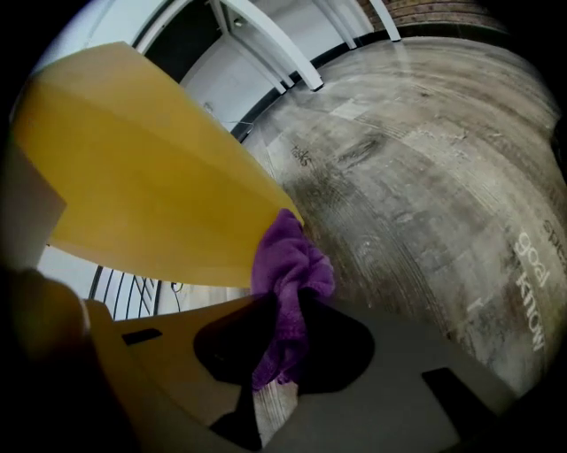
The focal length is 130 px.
Quick one: depth of the surface at column 264, row 159? Measure in centimeters.

39.8

Quick one: depth of the surface at column 336, row 270? Measure in centimeters.

13.9

Quick one: depth of the surface at column 224, row 111? Measure in centimeters.

88.0

